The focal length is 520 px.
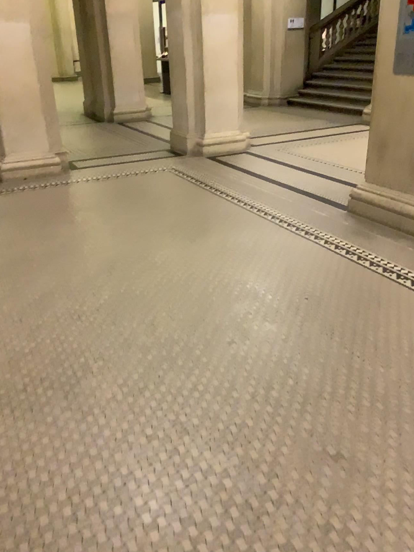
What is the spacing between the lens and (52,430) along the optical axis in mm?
2159

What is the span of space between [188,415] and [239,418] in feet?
0.72

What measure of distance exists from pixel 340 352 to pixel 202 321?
79 centimetres

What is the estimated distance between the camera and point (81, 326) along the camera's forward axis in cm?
295

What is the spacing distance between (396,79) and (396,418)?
110 inches

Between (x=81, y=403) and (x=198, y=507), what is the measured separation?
79cm

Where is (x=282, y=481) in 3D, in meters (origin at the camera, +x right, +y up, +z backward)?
(0.28, -0.75, -1.87)

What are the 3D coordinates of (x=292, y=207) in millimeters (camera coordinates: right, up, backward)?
(807, 647, -4881)

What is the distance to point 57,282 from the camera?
3.51 metres

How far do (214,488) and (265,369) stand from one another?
0.78 meters

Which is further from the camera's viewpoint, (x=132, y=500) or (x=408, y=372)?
(x=408, y=372)

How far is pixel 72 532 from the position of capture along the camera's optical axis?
1701 millimetres

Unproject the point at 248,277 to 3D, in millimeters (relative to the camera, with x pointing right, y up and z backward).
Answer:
(284, -12, -3498)

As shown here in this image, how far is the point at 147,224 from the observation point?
459cm

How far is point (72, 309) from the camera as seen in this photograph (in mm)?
3146

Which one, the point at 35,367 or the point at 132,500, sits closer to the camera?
the point at 132,500

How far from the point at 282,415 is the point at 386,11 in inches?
127

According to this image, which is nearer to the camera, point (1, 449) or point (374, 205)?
point (1, 449)

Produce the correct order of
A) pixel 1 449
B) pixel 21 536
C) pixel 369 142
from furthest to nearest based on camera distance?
1. pixel 369 142
2. pixel 1 449
3. pixel 21 536

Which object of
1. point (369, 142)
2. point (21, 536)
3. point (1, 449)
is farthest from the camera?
point (369, 142)

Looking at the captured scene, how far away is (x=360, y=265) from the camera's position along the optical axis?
367 cm

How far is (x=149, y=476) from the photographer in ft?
6.26

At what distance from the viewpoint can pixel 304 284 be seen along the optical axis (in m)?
3.39
